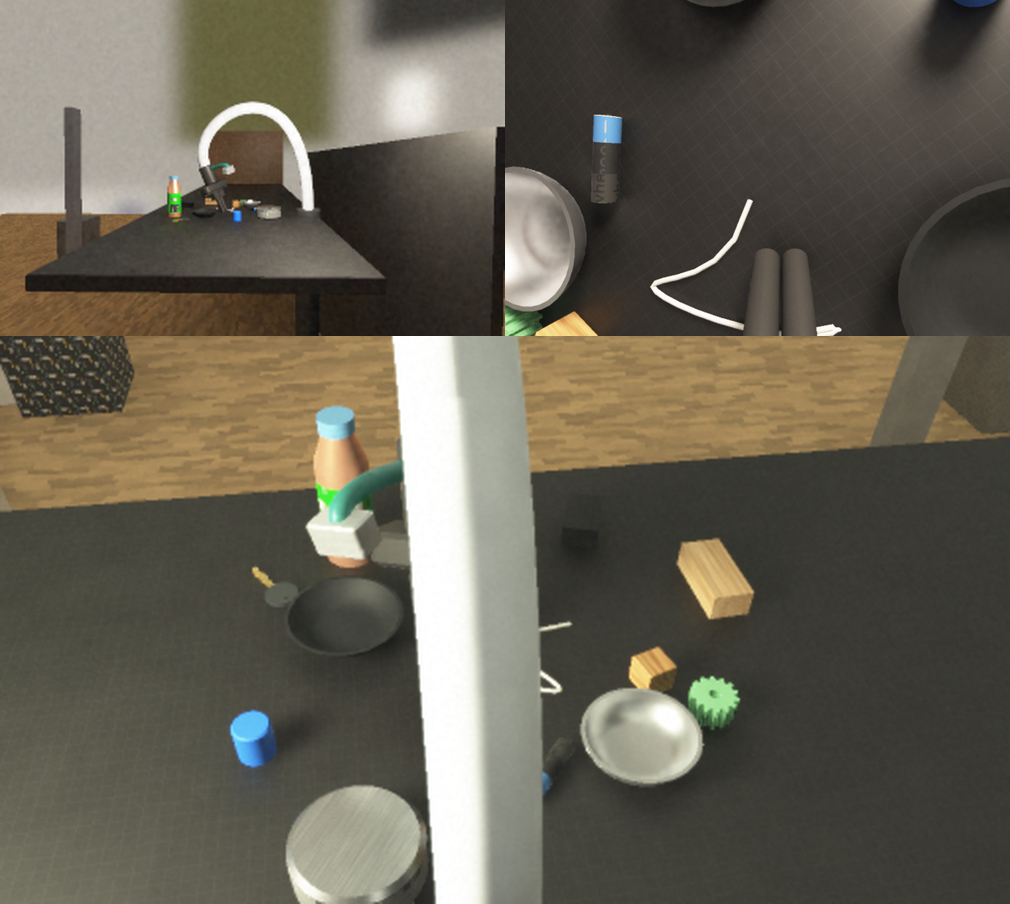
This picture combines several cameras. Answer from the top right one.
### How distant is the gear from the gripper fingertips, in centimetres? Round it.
18 cm.

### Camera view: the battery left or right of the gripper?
Left.

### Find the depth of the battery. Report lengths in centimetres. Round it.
17 cm.

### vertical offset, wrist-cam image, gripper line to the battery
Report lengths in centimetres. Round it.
Up 4 cm.

